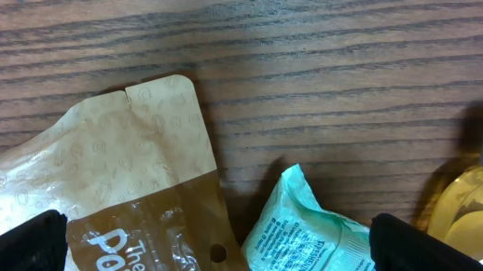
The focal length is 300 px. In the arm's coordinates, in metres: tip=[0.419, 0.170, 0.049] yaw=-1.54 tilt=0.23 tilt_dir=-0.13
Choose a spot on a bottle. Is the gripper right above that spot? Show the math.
Bottle: pixel (477, 223)
Spot straight below the gripper: (222, 184)
Offset right in the picture ≈ 0.105 m
Offset up in the picture ≈ -0.015 m
Picture right, in the arm's axes = (cos(yaw), sin(yaw)) = (cos(-1.54), sin(-1.54)) = (0.031, -1.000)
Picture up, in the arm's axes = (-sin(yaw), cos(yaw)) = (1.000, 0.031)
Move = offset right × picture right + offset up × picture up = 0.105 × (0.031, -1.000) + (-0.015) × (1.000, 0.031) = (-0.012, -0.105) m
New position = tip + move = (0.419, 0.170) + (-0.012, -0.105) = (0.407, 0.065) m
Distance to move = √((-0.012)² + (-0.105)²) = 0.106 m
Lined up (within 0.02 m)? 0.106 ≥ 0.02, so no
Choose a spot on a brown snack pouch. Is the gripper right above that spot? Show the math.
Brown snack pouch: pixel (117, 168)
Spot straight below the gripper: (222, 184)
Offset right in the picture ≈ -0.040 m
Offset up in the picture ≈ 0.010 m
Picture right, in the arm's axes = (cos(yaw), sin(yaw)) = (cos(-1.54), sin(-1.54)) = (0.031, -1.000)
Picture up, in the arm's axes = (-sin(yaw), cos(yaw)) = (1.000, 0.031)
Move = offset right × picture right + offset up × picture up = -0.040 × (0.031, -1.000) + 0.010 × (1.000, 0.031) = (0.009, 0.040) m
New position = tip + move = (0.419, 0.170) + (0.009, 0.040) = (0.428, 0.210) m
Distance to move = √(0.009² + 0.040²) = 0.041 m
Lined up (within 0.02 m)? 0.041 ≥ 0.02, so no
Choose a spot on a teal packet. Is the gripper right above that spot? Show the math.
Teal packet: pixel (306, 247)
Spot straight below the gripper: (222, 184)
Offset right in the picture ≈ 0.033 m
Offset up in the picture ≈ -0.023 m
Picture right, in the arm's axes = (cos(yaw), sin(yaw)) = (cos(-1.54), sin(-1.54)) = (0.031, -1.000)
Picture up, in the arm's axes = (-sin(yaw), cos(yaw)) = (1.000, 0.031)
Move = offset right × picture right + offset up × picture up = 0.033 × (0.031, -1.000) + (-0.023) × (1.000, 0.031) = (-0.022, -0.034) m
New position = tip + move = (0.419, 0.170) + (-0.022, -0.034) = (0.397, 0.136) m
Distance to move = √((-0.022)² + (-0.034)²) = 0.040 m
Lined up (within 0.02 m)? 0.040 ≥ 0.02, so no
